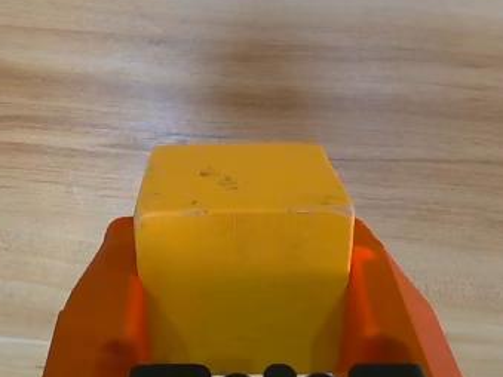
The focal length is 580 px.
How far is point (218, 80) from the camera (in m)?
0.22
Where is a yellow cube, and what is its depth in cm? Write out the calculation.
Pixel: (241, 223)
Edges: (137, 259), (349, 259)
Size in the image = 349 − 137 = 212 px
Actual size ≈ 4.2 cm
Depth = focal length × actual size ÷ size in the image = 580 × 4.2 ÷ 212 = 11.5 cm
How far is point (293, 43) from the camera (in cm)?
21.4
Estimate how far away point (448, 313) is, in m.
0.25
